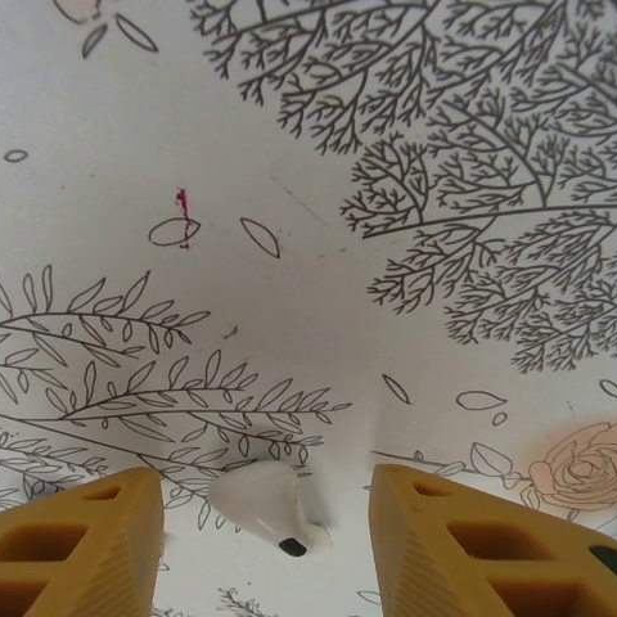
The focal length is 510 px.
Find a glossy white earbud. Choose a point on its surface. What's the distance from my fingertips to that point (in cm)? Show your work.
Where the fingertips would meet: pixel (266, 492), depth ≈ 9.4 cm
Glossy white earbud: pixel (260, 505), depth ≈ 8.8 cm
Forward = object depth - fingertip depth = 8.8 - 9.4 = -0.6 cm
Right of the fingertips ≈ -0.1 cm
Down from the fingertips ≈ 0.1 cm
Distance = sqrt(forward^2 + right^2 + down^2) = sqrt((-0.6)^2 + (-0.1)^2 + 0.1^2) = 0.6 cm
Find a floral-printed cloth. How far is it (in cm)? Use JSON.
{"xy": [238, 193], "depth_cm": 6.7}
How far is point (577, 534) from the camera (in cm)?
6.6
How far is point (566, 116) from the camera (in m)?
0.062
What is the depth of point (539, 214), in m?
0.069
